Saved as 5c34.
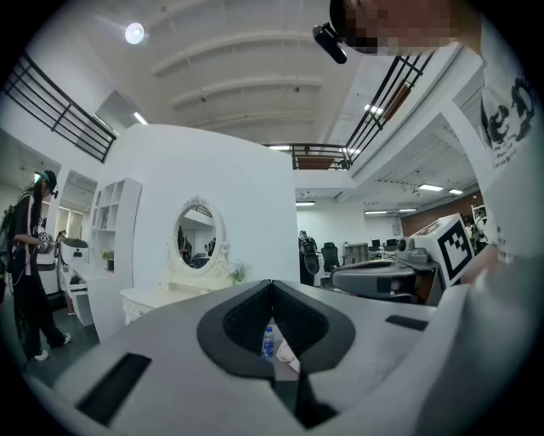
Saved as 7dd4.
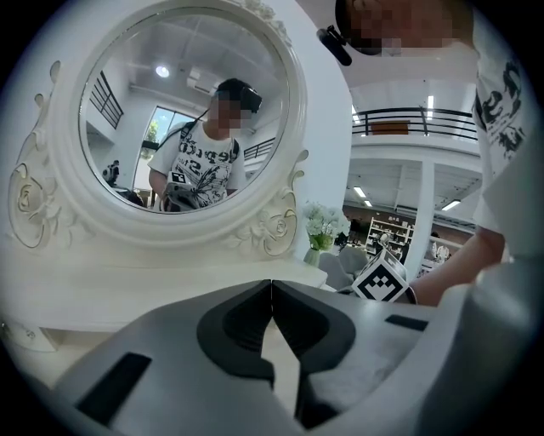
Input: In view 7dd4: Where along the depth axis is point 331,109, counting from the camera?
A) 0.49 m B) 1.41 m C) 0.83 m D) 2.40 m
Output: A) 0.49 m
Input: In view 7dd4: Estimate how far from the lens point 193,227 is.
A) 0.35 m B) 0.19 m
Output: B) 0.19 m
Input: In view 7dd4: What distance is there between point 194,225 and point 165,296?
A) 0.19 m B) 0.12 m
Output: B) 0.12 m
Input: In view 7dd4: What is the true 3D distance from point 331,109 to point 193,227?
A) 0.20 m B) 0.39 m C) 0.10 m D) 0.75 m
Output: D) 0.75 m
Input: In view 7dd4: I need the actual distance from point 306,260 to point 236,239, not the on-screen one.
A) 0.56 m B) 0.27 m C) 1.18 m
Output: B) 0.27 m
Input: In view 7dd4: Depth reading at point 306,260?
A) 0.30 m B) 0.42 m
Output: B) 0.42 m
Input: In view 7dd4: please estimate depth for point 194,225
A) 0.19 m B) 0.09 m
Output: A) 0.19 m
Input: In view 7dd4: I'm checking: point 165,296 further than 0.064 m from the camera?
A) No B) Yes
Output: B) Yes
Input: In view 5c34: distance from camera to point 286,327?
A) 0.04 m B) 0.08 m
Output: B) 0.08 m
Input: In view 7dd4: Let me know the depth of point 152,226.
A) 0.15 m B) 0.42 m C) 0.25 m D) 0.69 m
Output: A) 0.15 m
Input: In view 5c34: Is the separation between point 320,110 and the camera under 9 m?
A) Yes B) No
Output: A) Yes
